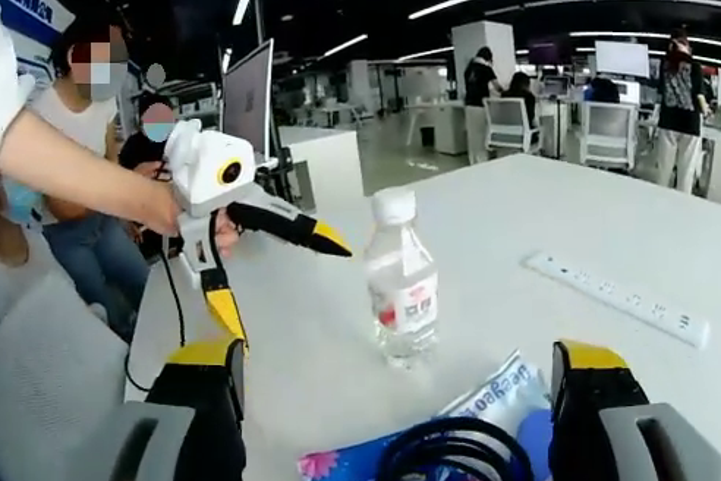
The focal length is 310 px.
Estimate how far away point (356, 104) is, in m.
5.066
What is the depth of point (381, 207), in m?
0.224
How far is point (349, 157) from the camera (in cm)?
210.9
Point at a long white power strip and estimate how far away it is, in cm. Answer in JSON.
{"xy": [627, 299], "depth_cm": 29.6}
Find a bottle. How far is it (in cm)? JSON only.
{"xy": [400, 266], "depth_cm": 22.8}
